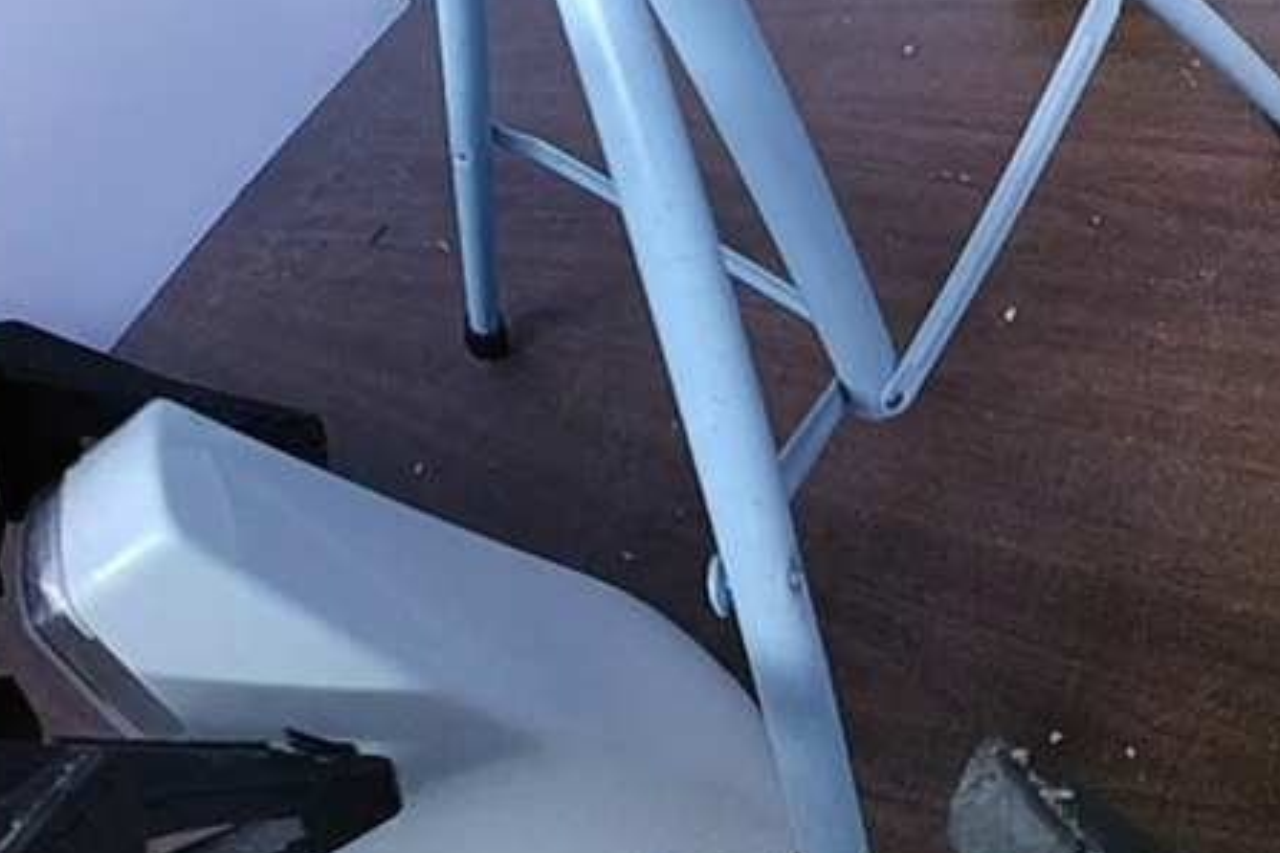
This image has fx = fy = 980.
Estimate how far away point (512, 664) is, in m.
0.174
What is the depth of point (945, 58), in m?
0.424
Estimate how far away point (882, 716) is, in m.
0.248
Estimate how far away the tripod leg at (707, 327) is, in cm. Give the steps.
True size ~ 1.2 cm
Edges: (661, 341), (738, 318)
Apparent size = sqrt((738 - 661)**2 + (341 - 318)**2) = 80 px
Depth = focal length * true size / apparent size = 980 * 1.2 / 80 = 14.7 cm
